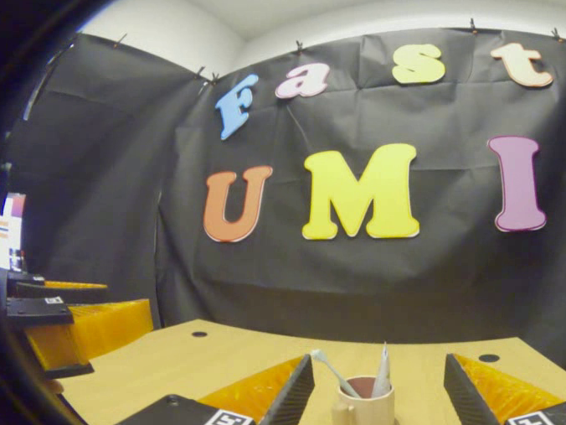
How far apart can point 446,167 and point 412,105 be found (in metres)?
0.311

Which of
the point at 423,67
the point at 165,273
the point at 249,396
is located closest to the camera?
the point at 249,396

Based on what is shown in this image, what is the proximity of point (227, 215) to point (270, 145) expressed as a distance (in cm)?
34.6

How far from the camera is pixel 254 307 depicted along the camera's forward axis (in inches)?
35.85

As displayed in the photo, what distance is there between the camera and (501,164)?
554 mm

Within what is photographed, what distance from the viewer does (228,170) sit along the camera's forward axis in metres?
1.125

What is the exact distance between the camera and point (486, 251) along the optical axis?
550 millimetres

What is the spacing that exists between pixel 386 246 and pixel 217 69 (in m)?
1.675

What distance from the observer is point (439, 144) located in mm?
689

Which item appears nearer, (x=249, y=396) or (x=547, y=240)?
(x=249, y=396)

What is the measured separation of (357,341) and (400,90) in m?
1.000

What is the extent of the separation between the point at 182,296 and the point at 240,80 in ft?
4.065

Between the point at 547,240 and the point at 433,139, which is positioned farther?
the point at 433,139

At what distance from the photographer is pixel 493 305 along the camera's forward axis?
524 mm

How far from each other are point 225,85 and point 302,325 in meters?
1.421

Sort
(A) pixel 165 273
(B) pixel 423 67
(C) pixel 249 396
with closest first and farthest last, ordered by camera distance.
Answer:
(C) pixel 249 396 → (B) pixel 423 67 → (A) pixel 165 273

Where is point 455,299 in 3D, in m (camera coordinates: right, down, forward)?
(0.460, 0.274, 0.585)

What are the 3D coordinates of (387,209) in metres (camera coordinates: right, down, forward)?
(0.299, -0.014, 0.733)

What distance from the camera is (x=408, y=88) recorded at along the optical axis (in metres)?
0.817

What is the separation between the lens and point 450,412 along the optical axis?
0.253 metres

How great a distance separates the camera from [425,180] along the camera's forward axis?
686mm

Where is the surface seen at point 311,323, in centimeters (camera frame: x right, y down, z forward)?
(7.1, 40.3, 80.5)
